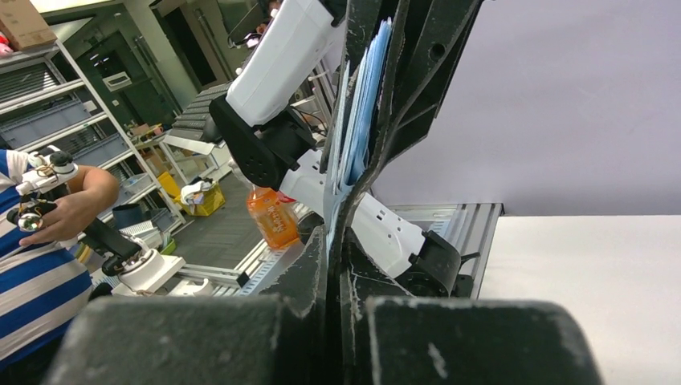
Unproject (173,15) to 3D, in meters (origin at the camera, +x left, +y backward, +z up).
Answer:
(2.135, -4.457, 2.309)

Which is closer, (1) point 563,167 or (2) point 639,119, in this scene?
(2) point 639,119

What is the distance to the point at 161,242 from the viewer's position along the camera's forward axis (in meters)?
2.97

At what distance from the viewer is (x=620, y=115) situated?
522 mm

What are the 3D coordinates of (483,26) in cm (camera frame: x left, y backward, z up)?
(-22.9, -54.4, 26.4)

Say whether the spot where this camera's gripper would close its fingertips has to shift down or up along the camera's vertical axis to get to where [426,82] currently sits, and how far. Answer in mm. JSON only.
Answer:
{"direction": "up", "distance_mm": 75}

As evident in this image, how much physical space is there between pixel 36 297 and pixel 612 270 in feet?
3.73

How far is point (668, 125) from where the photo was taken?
0.50 m

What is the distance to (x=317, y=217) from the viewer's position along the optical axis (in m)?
0.79

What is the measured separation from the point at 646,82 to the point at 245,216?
287.5cm

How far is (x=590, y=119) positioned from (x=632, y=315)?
296 mm

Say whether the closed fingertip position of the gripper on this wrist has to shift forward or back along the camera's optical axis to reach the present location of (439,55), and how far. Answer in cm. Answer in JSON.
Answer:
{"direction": "forward", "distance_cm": 2.9}

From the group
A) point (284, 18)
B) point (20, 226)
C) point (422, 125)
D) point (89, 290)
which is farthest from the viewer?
point (89, 290)

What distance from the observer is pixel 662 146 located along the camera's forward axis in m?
0.52

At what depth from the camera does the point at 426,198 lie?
79.0 centimetres

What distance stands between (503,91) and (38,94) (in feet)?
11.09

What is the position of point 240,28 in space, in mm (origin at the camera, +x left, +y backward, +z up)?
(194, -682, 327)

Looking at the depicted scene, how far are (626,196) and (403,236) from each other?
426 millimetres

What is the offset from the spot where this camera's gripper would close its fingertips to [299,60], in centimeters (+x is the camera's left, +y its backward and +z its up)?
(3.8, -19.7, 15.0)

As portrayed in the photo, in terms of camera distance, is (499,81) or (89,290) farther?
(89,290)

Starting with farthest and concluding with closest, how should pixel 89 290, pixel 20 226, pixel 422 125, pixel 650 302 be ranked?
pixel 89 290
pixel 20 226
pixel 650 302
pixel 422 125

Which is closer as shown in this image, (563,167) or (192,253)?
(563,167)

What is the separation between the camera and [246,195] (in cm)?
349.5

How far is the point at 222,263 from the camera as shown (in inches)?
97.75

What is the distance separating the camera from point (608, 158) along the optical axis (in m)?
0.56

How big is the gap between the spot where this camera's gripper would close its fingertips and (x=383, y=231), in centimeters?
29.5

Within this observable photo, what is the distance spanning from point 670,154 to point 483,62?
30.8 centimetres
